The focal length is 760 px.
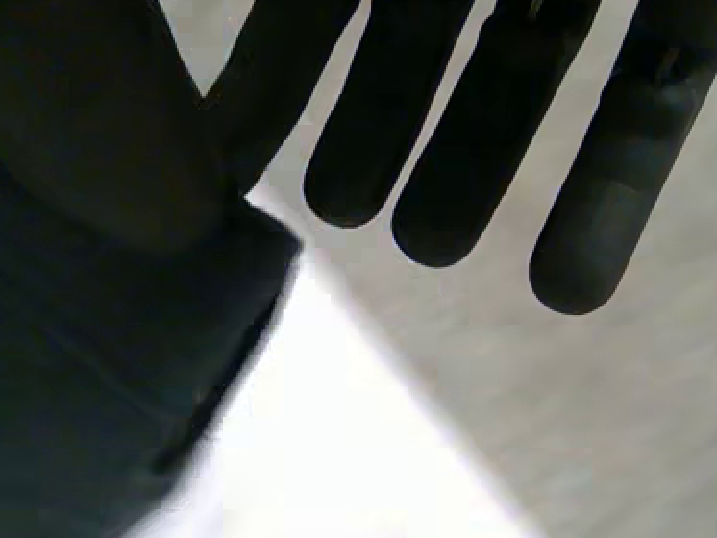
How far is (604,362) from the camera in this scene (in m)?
0.61

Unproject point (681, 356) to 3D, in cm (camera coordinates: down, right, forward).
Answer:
(6.9, 25.3, 59.8)

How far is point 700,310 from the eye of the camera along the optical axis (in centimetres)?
58.8

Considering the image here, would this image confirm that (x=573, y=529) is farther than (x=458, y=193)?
Yes

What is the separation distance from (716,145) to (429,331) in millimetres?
262

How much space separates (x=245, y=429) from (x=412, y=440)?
195mm

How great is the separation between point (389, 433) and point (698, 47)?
44.9 centimetres

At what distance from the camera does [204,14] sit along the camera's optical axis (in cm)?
64.1

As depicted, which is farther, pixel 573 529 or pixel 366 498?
pixel 573 529

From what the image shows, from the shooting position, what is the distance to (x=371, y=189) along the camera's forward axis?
138 mm

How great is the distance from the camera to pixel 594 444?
2.060 feet

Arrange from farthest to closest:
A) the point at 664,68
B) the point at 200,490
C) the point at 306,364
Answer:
the point at 306,364, the point at 200,490, the point at 664,68

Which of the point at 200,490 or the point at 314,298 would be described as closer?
the point at 200,490

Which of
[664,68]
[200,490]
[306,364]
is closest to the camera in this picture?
[664,68]

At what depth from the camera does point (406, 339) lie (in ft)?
2.14

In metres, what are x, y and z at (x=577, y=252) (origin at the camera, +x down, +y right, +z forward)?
(-0.003, 0.035, 0.123)

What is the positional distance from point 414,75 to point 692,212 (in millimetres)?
504

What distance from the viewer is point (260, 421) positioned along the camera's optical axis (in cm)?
41.5

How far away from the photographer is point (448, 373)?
64.9 cm

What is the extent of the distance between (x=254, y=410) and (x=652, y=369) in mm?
346

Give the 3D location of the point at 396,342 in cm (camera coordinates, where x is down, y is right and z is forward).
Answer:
(6.4, 3.3, 65.3)

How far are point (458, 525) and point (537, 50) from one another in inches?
17.89

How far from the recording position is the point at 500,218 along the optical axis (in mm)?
614
